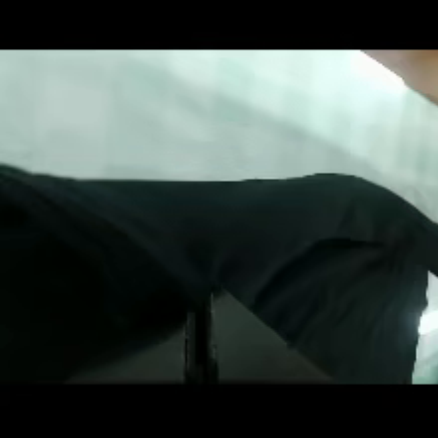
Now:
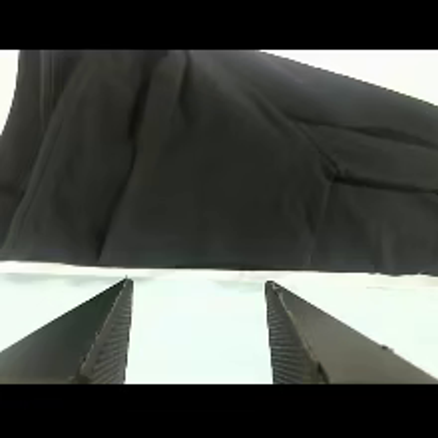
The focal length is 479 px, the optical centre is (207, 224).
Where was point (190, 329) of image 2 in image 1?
out of view
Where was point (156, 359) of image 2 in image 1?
out of view
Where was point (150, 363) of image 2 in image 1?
out of view
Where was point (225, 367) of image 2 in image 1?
out of view
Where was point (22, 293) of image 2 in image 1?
out of view
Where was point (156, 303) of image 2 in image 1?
out of view
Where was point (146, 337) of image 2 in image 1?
out of view
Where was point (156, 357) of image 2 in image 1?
out of view
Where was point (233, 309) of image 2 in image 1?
out of view
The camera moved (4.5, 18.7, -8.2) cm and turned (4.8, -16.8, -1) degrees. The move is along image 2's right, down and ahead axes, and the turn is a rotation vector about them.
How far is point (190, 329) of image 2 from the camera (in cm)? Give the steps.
Match in image 1: out of view, so can't triangulate
Depth: about 36.7 cm
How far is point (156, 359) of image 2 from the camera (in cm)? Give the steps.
Match in image 1: out of view, so can't triangulate
Depth: about 35.4 cm
